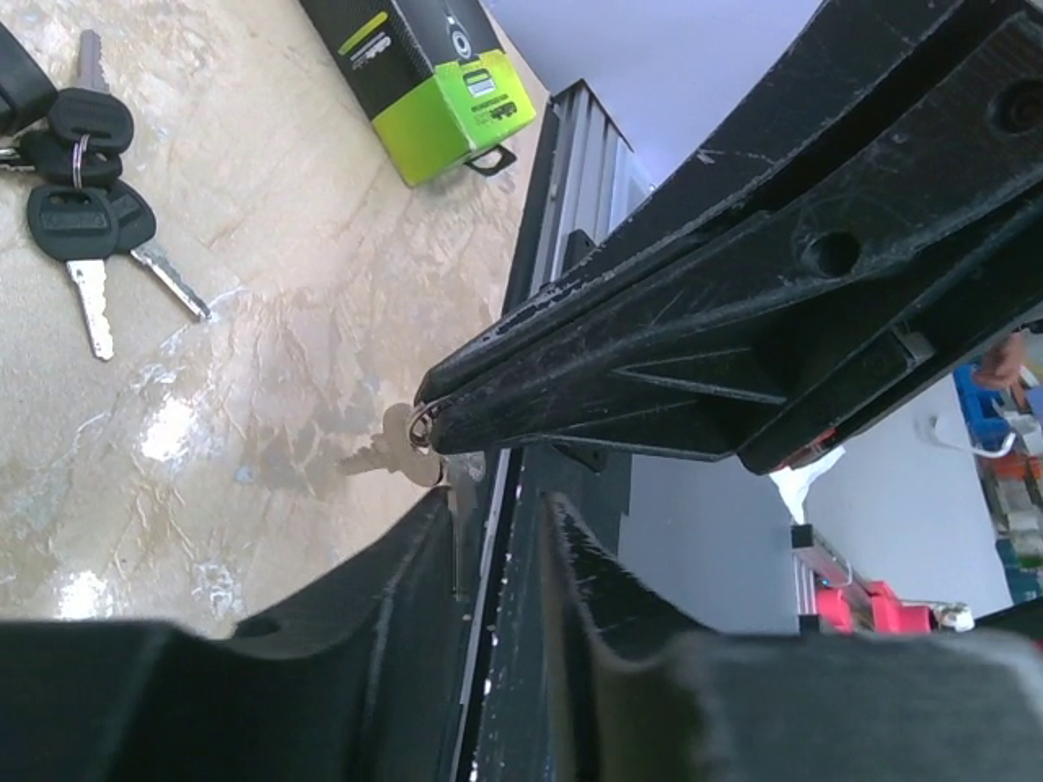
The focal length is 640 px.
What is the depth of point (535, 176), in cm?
52.0
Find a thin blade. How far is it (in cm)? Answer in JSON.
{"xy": [92, 74], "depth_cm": 24.9}
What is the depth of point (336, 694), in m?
0.058
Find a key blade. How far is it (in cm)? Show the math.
Location: (88, 272)
Opposite edges: (84, 261), (113, 355)
Apparent size = √((113 − 84)² + (355 − 261)²) = 98 px
Real size ≈ 3.5 cm
Distance = focal length × real size / apparent size = 640 × 3.5 / 98 = 22.9 cm
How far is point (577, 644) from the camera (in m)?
0.066
